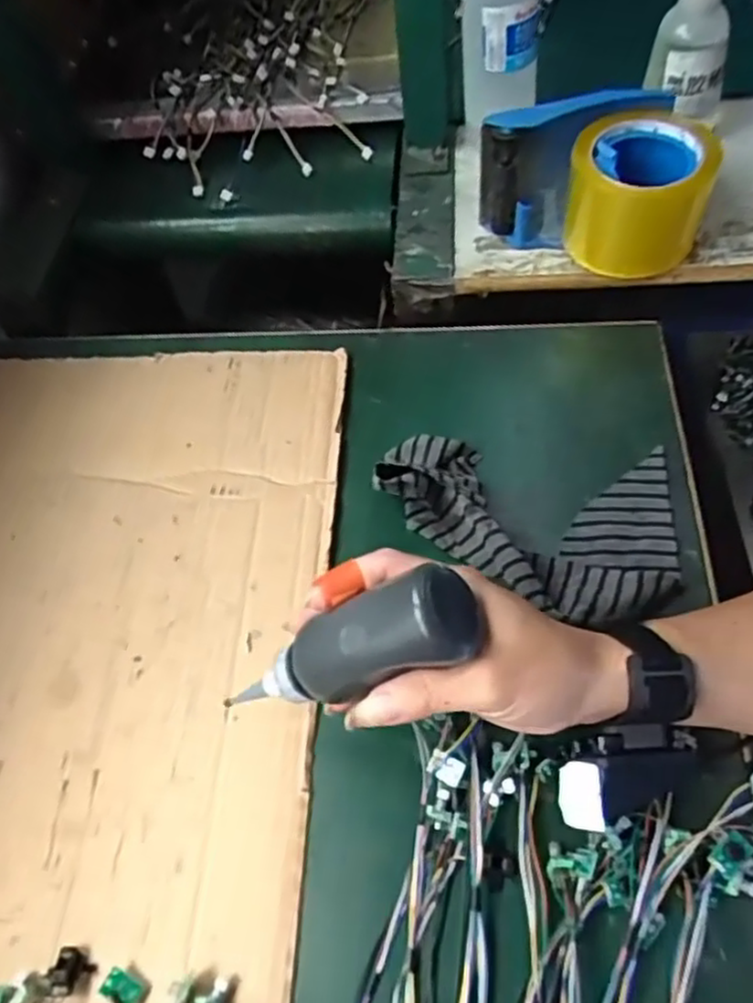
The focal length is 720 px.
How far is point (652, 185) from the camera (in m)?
0.517
